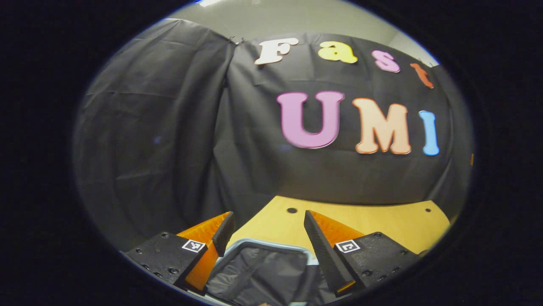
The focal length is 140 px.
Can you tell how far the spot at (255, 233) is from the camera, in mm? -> Approximately 414 mm.
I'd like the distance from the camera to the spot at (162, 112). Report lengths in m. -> Approximately 0.434 m.
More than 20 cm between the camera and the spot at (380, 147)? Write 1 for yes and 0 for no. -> 1
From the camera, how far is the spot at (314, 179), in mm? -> Approximately 647 mm.
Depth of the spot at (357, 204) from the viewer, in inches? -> Approximately 22.6 in.
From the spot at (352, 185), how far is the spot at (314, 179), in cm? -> Approximately 20.5 cm.
